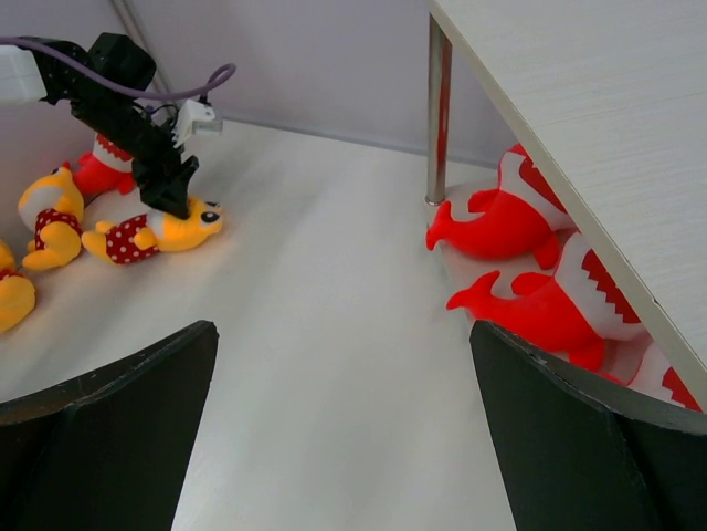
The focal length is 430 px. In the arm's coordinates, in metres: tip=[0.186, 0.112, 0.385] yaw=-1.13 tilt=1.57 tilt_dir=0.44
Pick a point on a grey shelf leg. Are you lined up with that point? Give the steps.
Grey shelf leg: at (440, 47)
Going straight down, the gripper lands at: (389, 526)
Offset right in the picture: about 0.086 m
Offset up in the picture: about 0.382 m
Picture right, in the arm's axes = (cos(yaw), sin(yaw)) = (cos(-1.13), sin(-1.13)) = (0.427, -0.904)
Picture up, in the arm's axes = (-sin(yaw), cos(yaw)) = (0.904, 0.427)
Move = offset right * picture right + offset up * picture up = 0.086 * (0.427, -0.904) + 0.382 * (0.904, 0.427) = (0.382, 0.085) m
Goal = tip + move = (0.186, 0.112) + (0.382, 0.085) = (0.568, 0.197) m
Length of the move = sqrt(0.382^2 + 0.085^2) = 0.391 m
Lined up (within 0.02 m)? 0.391 >= 0.02, so no
